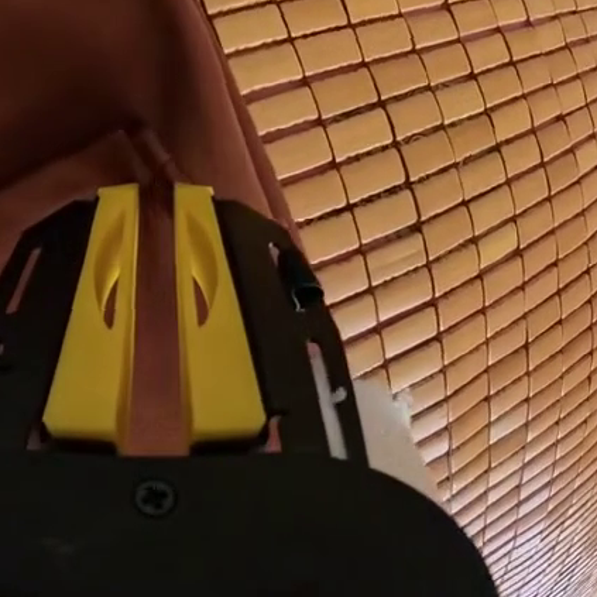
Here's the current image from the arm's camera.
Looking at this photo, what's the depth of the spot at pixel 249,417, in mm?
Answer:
Roughly 70 mm.
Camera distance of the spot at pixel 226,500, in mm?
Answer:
Roughly 53 mm.
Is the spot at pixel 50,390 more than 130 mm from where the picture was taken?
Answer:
Nope.
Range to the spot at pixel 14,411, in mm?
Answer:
Roughly 56 mm.
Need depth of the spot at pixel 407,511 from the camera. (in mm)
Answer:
Roughly 59 mm.
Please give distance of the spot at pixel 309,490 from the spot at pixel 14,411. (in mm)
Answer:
Roughly 49 mm.
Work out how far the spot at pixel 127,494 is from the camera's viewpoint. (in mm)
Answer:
Roughly 49 mm.
